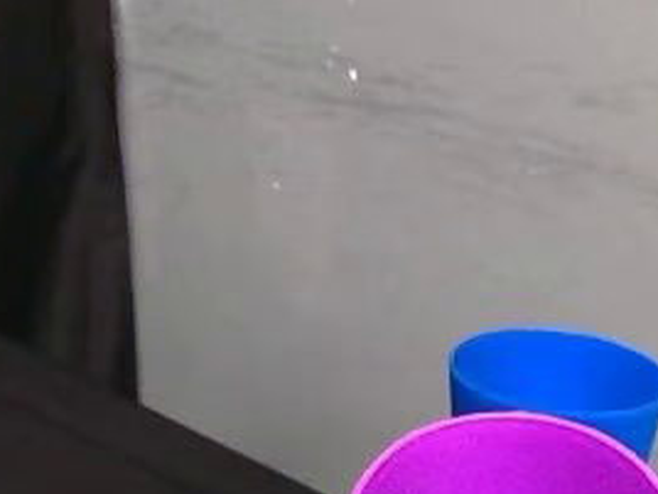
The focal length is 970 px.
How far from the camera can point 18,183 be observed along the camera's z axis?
0.98 m

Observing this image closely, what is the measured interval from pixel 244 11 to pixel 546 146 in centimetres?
34.0

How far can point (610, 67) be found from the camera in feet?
2.17

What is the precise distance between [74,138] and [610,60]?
0.57m

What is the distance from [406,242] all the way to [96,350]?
432 mm

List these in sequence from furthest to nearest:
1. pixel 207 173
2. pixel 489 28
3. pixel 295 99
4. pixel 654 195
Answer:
pixel 207 173 > pixel 295 99 > pixel 489 28 > pixel 654 195

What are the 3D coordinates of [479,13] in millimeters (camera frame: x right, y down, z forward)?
(116, -178, 729)

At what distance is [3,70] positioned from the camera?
0.93 m

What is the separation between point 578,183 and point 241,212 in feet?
1.23

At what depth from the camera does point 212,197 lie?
987mm

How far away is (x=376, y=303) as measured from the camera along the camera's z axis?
0.86 m

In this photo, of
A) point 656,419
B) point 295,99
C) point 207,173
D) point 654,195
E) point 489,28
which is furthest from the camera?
point 207,173

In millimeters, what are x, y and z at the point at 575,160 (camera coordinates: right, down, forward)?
(182, -63, 696)

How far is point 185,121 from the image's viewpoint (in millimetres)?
993

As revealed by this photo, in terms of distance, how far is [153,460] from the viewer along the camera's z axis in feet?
1.85

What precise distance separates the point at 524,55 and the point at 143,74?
0.46m

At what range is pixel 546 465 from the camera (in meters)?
0.16

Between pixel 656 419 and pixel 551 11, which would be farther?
pixel 551 11

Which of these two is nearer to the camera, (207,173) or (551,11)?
(551,11)

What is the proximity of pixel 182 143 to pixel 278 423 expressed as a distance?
29.9 centimetres

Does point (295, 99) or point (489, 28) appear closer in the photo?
point (489, 28)

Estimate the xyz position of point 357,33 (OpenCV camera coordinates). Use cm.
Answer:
(2.5, -18.0, 81.7)

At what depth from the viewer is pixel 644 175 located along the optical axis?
2.166ft
